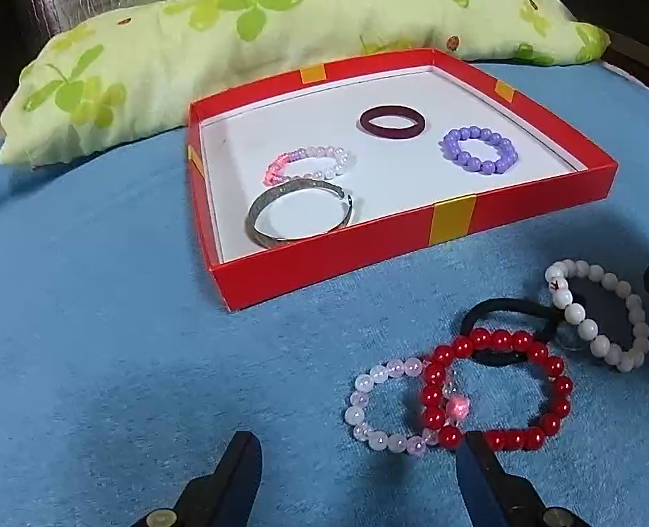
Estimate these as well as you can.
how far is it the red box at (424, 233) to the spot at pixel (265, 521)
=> Somewhere around 0.160 m.
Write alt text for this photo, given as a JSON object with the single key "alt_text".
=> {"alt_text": "Bracelets and bands lying in a shallow tray and on a blue cloth, with two dark gripper fingers at the bottom edge"}
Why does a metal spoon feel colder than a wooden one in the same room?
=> Metal conducts heat away from your hand faster than wood does, so it feels colder even at the same temperature.
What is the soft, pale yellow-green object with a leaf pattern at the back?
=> It looks like a pillow or cushion.
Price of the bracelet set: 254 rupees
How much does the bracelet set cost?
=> The bracelet set costs 254 rupees.
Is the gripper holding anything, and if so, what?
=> The gripper is open and doesn't appear to be holding anything, though its right fingertip overlaps the edge of the red beaded bracelet in view.
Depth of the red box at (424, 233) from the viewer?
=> That's 0.214 m.
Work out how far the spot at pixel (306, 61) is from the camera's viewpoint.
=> I'd say 0.411 m.
